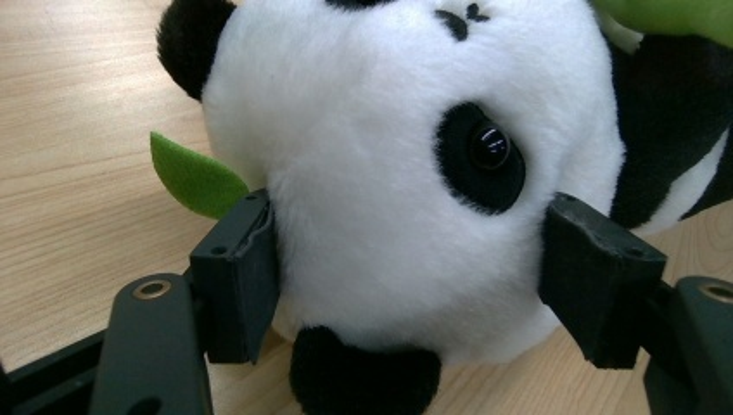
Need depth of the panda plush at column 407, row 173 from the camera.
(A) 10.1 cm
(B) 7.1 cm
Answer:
(B)
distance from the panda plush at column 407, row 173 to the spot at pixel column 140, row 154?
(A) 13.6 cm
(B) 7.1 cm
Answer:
(A)
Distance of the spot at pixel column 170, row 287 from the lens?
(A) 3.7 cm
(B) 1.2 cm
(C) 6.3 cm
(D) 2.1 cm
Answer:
(C)
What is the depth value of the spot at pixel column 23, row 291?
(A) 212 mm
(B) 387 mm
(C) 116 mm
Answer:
(C)
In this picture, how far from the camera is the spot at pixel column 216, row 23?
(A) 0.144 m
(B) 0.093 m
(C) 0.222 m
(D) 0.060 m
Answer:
(B)
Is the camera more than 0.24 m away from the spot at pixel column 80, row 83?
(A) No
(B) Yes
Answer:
(A)
